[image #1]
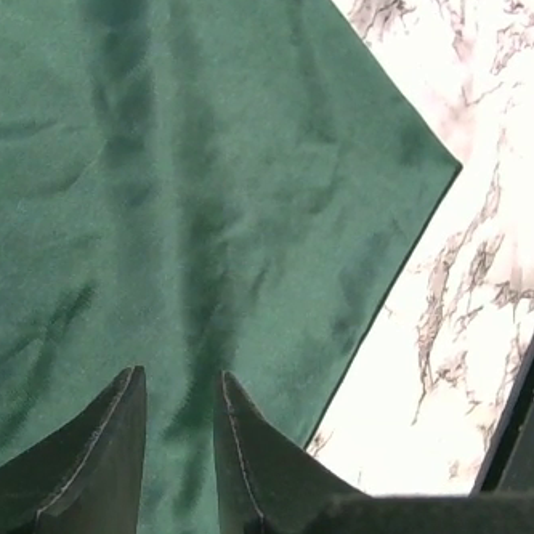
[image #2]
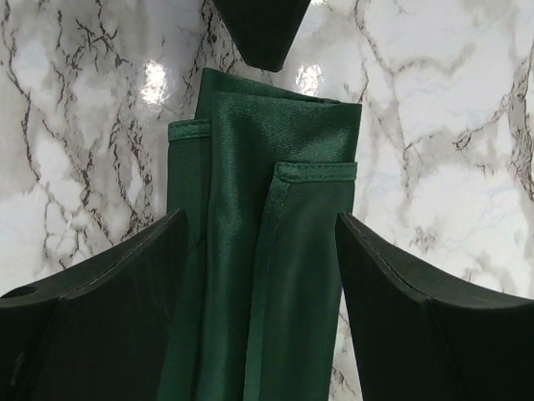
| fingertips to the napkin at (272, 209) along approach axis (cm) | 1.4 |
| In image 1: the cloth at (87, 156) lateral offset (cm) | left 3.6 |
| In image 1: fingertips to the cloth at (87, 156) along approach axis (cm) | 11.1 |
